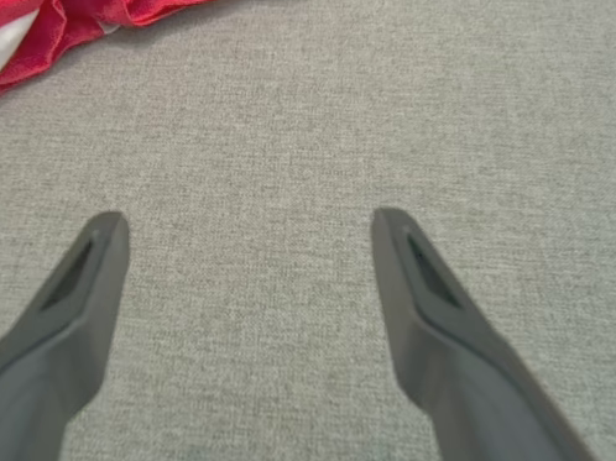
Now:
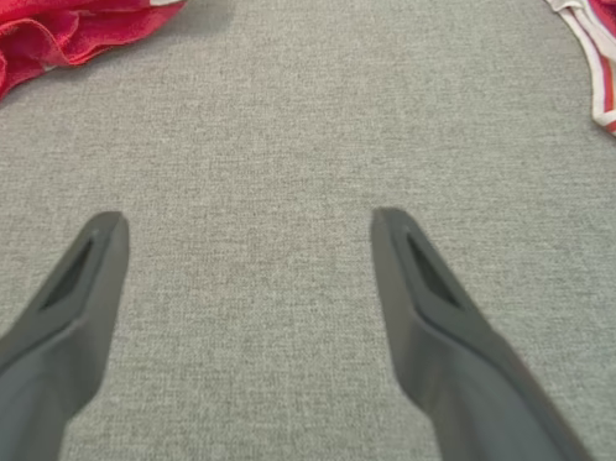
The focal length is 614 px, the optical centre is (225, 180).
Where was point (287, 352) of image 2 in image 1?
[378, 395]
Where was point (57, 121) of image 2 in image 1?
[117, 94]
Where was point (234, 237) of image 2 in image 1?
[318, 250]
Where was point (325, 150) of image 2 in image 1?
[425, 153]
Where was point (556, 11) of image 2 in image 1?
out of view
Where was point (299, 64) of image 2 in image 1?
[393, 48]
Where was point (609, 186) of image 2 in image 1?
out of view
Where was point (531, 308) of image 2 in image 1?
out of view
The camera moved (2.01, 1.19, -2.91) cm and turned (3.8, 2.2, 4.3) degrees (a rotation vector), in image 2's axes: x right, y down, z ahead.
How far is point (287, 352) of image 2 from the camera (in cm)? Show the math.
In image 1: (378, 395)
Lens distortion: small
Corrected for the turn = (378, 395) rotated by (-3.8, -2.2, -4.3) degrees = (374, 428)
Disparity in x = 374 - 287 = 87 px
Pixels from centre = 374 - 225 = 149 px
Depth = (focal length × move right - pixels from centre × move ahead) / disparity = (614 × 2.01 - 149 × (-2.91)) / 87 = (1234.14 - (-433.59)) / 87 = 1667.73 / 87 = 19.2 cm
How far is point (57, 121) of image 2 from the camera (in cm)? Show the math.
In image 1: (117, 94)
Lens distortion: small
Corrected for the turn = (117, 94) rotated by (-3.8, -2.2, -4.3) degrees = (89, 144)
Disparity in x = 89 - 57 = 32 px
Pixels from centre = 89 - 225 = -136 px
Depth = (focal length × move right - pixels from centre × move ahead) / disparity = (614 × 2.01 - (-136) × (-2.91)) / 32 = (1234.14 - 395.76) / 32 = 838.38 / 32 = 26.2 cm
